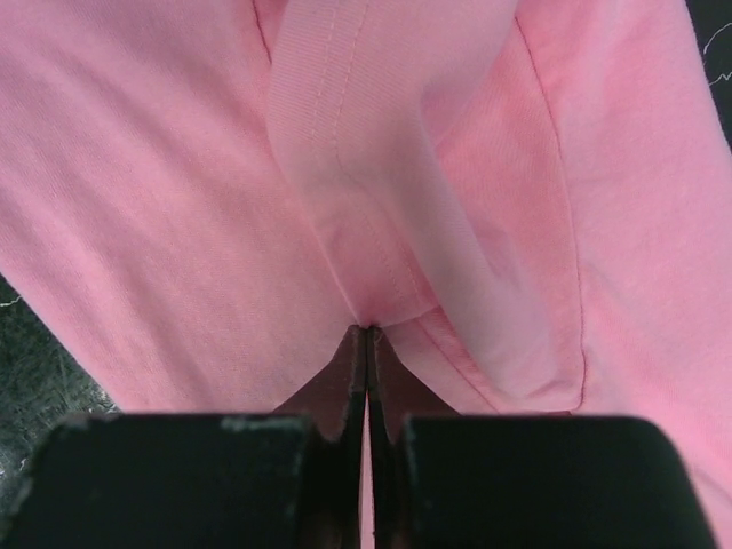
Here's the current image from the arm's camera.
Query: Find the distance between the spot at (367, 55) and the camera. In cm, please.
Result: It's roughly 12.1cm from the lens.
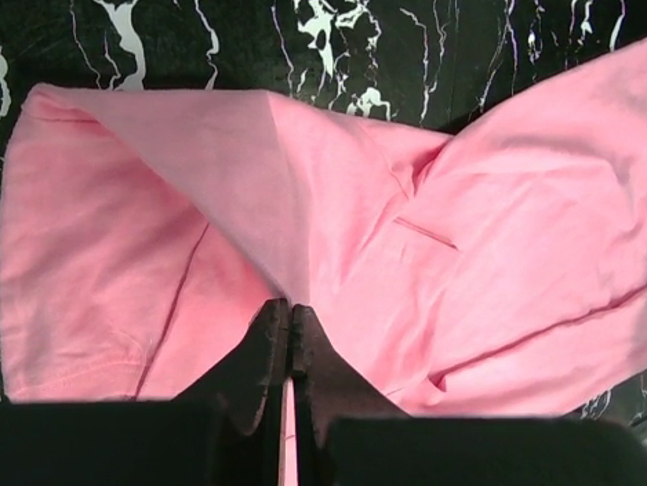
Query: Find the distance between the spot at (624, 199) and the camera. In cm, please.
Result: It's roughly 45.7cm from the lens.
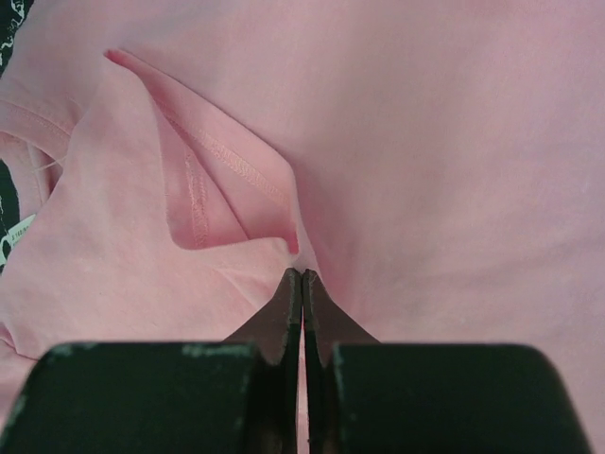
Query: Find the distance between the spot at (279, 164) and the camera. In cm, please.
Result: It's roughly 18.6cm from the lens.
